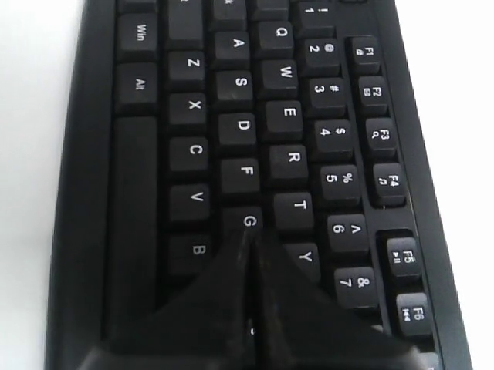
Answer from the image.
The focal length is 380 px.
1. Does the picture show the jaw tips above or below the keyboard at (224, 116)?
below
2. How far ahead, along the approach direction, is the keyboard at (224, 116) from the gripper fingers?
4.7 centimetres
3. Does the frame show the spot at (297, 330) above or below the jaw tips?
below
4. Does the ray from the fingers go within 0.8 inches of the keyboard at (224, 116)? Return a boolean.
false
